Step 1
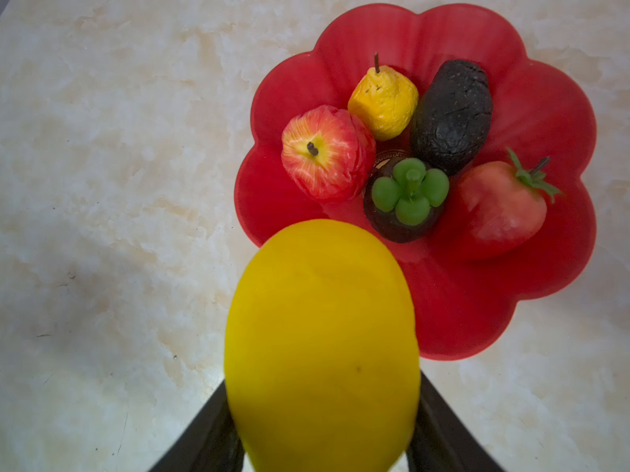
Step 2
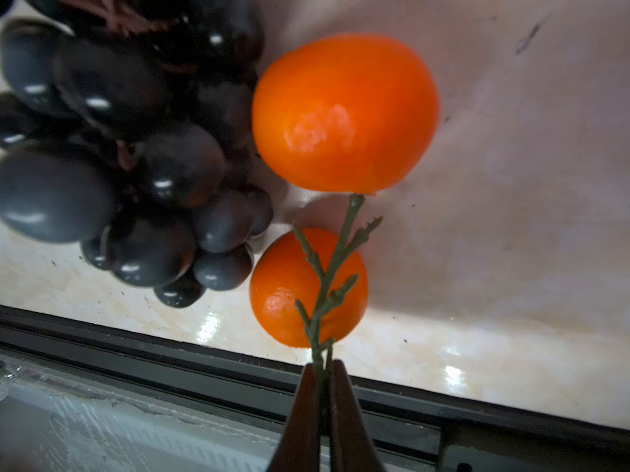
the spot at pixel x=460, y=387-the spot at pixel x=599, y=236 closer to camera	The spot at pixel x=599, y=236.
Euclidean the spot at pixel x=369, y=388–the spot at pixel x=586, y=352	0.090 m.
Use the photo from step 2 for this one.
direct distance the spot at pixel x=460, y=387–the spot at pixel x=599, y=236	0.079 m.
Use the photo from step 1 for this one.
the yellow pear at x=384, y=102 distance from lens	0.196 m.
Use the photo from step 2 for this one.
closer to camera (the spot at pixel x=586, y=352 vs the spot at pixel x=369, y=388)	The spot at pixel x=586, y=352.
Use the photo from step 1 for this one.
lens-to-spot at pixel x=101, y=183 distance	0.292 m.
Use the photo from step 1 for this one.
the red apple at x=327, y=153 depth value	0.178 m.
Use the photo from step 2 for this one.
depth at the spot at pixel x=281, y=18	0.079 m.
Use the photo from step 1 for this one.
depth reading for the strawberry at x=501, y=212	0.163 m.
